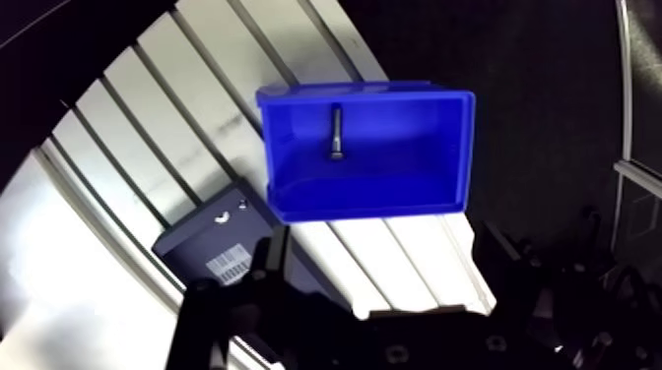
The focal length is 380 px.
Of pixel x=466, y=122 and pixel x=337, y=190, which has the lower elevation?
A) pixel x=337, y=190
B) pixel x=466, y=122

A

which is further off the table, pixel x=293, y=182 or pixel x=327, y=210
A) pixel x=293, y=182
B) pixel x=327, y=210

B

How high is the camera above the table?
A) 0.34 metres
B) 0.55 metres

A

